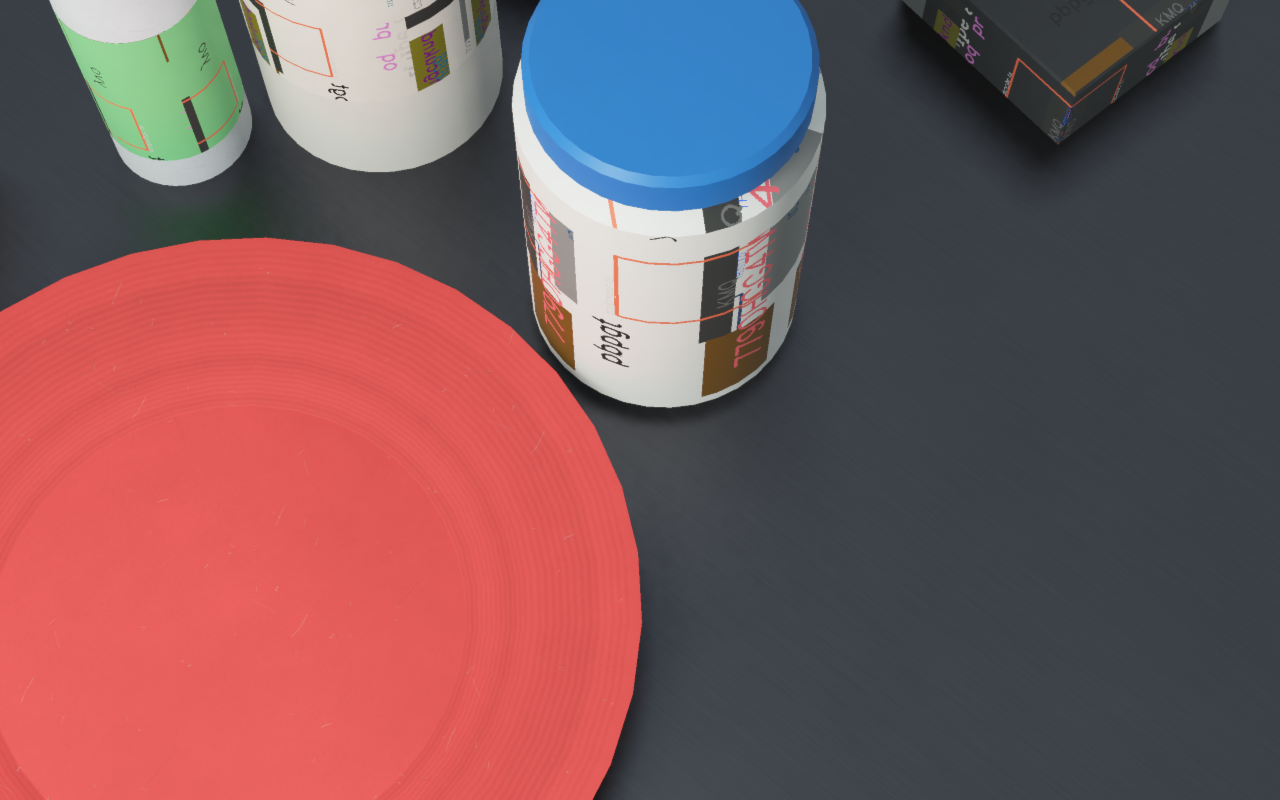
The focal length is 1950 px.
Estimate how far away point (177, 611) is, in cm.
55.0
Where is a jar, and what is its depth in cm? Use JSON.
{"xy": [667, 187], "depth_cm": 46.6}
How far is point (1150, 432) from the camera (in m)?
0.58
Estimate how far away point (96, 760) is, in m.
0.53
